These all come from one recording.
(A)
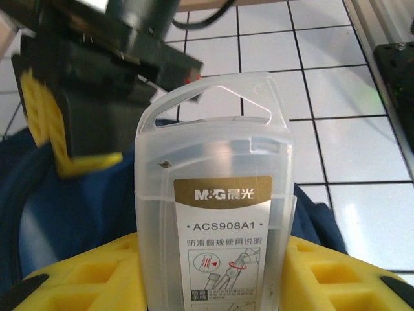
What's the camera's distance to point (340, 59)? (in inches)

16.3 in

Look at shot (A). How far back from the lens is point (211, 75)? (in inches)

17.0 in

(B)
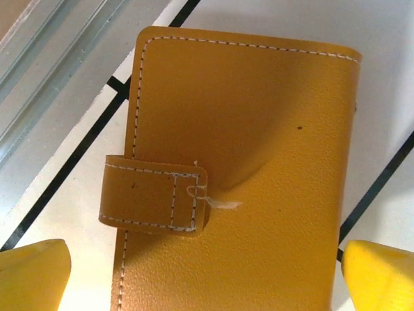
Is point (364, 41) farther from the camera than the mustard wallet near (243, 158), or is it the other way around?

Point (364, 41)

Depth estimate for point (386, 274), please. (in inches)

3.0 in

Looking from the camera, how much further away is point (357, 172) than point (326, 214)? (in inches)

0.8 in

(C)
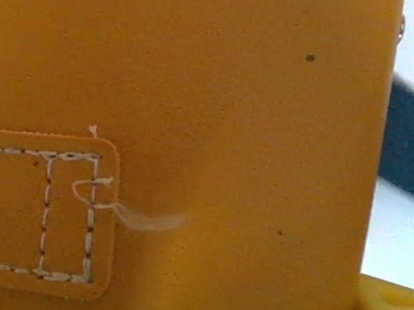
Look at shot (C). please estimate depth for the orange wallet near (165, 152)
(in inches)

2.8 in

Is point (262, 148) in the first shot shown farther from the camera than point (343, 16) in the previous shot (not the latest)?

No

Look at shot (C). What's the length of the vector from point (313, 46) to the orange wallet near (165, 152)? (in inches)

1.0 in

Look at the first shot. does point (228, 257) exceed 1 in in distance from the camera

Yes

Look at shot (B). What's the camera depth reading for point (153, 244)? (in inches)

3.4 in

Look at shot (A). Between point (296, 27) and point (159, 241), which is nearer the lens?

Point (159, 241)

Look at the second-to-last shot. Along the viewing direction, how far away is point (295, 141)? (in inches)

3.4 in

